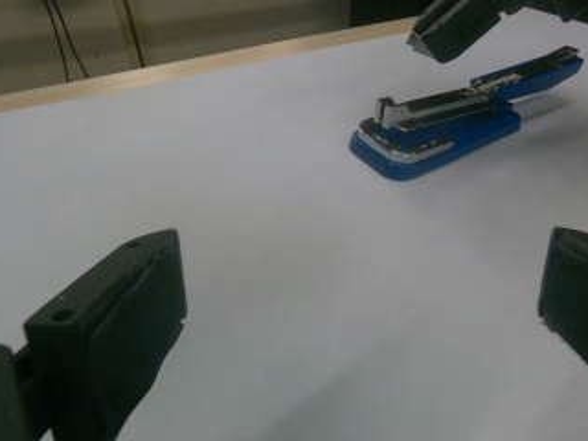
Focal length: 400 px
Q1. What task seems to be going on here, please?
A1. A robot seems to be working with an open blue stapler on a table.

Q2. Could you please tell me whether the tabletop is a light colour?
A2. Yes, it is.

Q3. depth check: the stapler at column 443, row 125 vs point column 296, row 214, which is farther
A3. stapler at column 443, row 125

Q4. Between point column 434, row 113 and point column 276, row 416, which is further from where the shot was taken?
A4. point column 434, row 113

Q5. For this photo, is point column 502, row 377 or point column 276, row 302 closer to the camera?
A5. point column 502, row 377

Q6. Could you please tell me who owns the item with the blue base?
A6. I'm sorry, but I can't tell who owns it from the photo.

